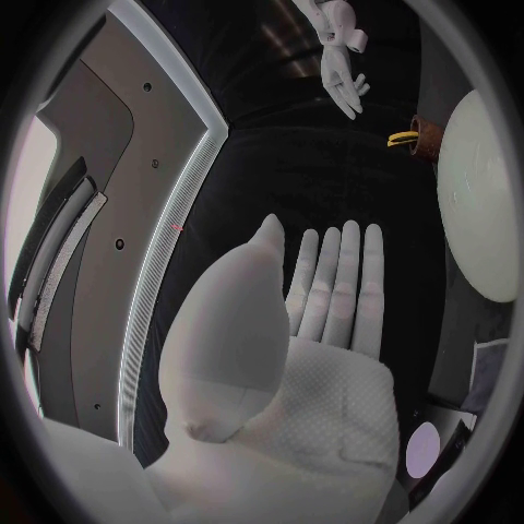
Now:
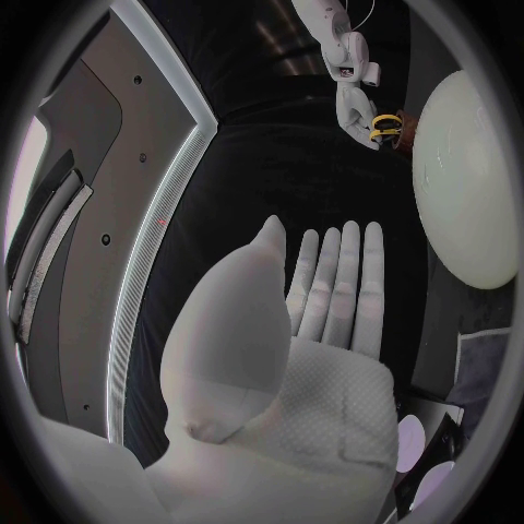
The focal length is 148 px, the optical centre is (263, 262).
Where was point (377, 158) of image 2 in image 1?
[392, 160]
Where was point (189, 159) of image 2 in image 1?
[201, 165]
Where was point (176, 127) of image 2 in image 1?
[187, 132]
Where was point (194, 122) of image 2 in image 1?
[205, 128]
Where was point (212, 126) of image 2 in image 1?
[223, 130]
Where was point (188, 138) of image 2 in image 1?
[199, 143]
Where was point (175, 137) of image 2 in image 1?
[186, 142]
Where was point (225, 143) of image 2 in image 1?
[236, 147]
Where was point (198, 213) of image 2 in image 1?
[211, 218]
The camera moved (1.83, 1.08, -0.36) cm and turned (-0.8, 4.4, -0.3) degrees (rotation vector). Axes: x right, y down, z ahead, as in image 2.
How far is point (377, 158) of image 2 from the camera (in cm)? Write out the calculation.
In image 1: (392, 160)
Lens distortion: too large to triangulate
Depth ≈ 59.1 cm
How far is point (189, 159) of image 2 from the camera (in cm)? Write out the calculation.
In image 1: (201, 165)
Lens distortion: too large to triangulate
Depth ≈ 117.9 cm
